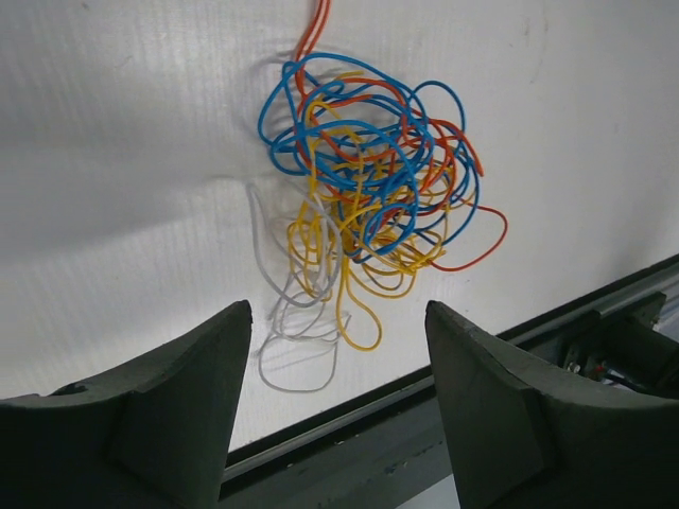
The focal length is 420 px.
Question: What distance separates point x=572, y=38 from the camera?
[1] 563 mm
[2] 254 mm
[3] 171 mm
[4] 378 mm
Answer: [2] 254 mm

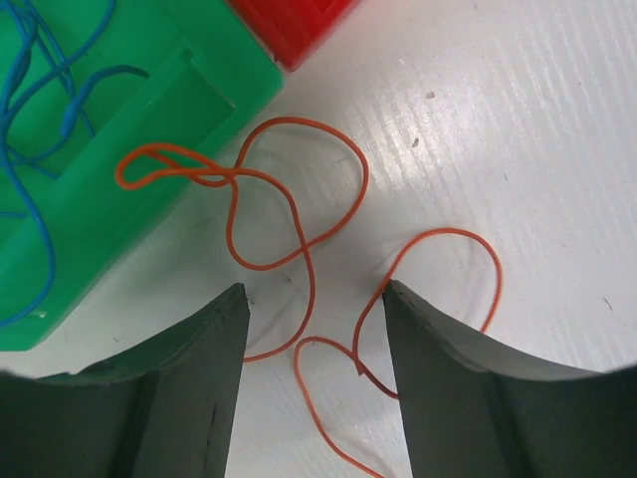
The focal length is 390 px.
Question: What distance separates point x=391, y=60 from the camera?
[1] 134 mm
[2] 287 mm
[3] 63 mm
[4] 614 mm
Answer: [1] 134 mm

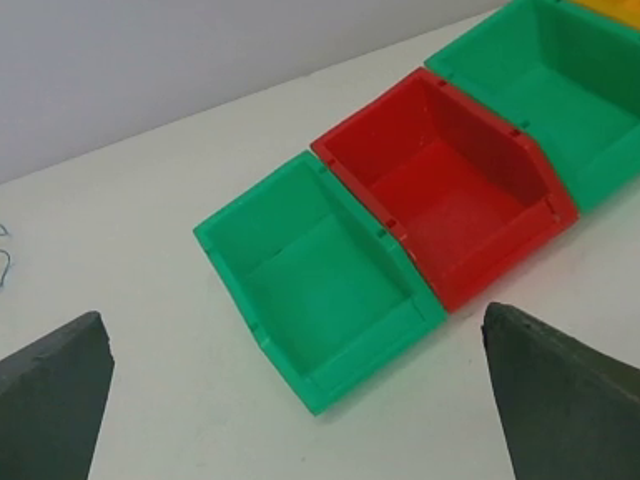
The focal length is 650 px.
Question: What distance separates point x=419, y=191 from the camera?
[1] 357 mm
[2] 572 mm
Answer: [2] 572 mm

